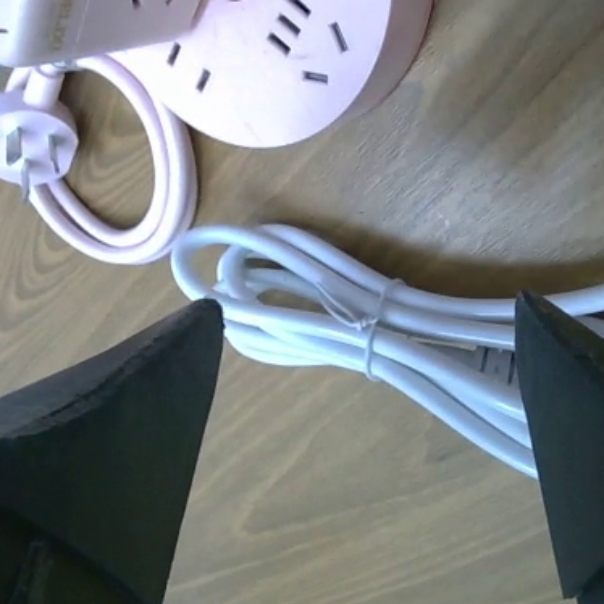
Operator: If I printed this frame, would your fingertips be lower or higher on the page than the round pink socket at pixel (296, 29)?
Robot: In the frame, the fingertips appear lower than the round pink socket at pixel (296, 29).
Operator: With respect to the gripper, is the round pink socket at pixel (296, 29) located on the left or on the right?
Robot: The round pink socket at pixel (296, 29)? left.
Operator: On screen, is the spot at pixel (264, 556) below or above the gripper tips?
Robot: The spot at pixel (264, 556) appears below the gripper tips in the photo.
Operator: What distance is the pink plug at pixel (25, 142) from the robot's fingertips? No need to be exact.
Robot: The pink plug at pixel (25, 142) is 18 cm away.
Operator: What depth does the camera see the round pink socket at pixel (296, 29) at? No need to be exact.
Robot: The round pink socket at pixel (296, 29) sits about 17 cm away.
